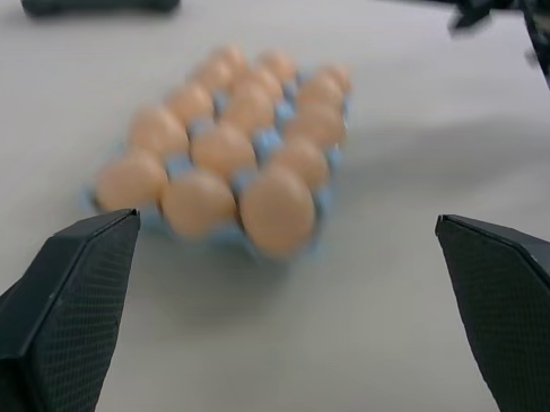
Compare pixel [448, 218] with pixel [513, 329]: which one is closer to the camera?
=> Pixel [513, 329] is closer.
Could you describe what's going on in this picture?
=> A tray of brown eggs in a light blue holder sits on a pale, smooth surface, looking rather blurry. Two dark, textured gripper fingers reach in from the left and right edges. Parts of some dark objects show along the top of the view.
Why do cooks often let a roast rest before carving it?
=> Resting helps the meat hold on to its juices, so less runs out when it's cut.
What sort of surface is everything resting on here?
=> A plain, pale grey surface
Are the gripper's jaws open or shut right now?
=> Open, with a wide gap
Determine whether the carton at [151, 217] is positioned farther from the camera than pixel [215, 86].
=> no
